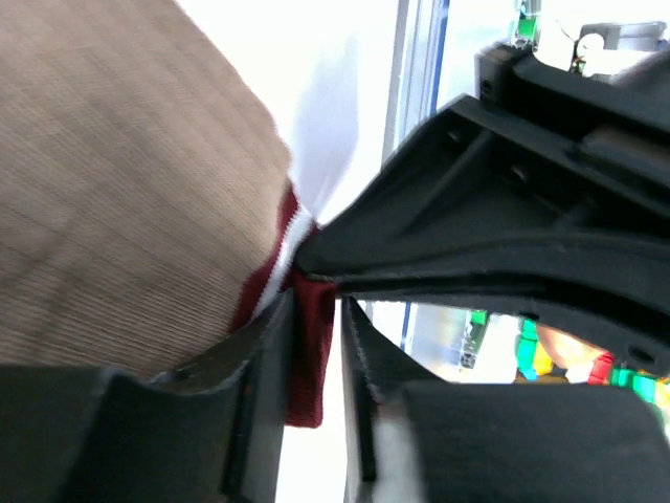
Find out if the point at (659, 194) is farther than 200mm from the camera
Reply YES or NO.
NO.

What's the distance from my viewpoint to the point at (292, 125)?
Around 142mm.

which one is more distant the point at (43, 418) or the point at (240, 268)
The point at (240, 268).

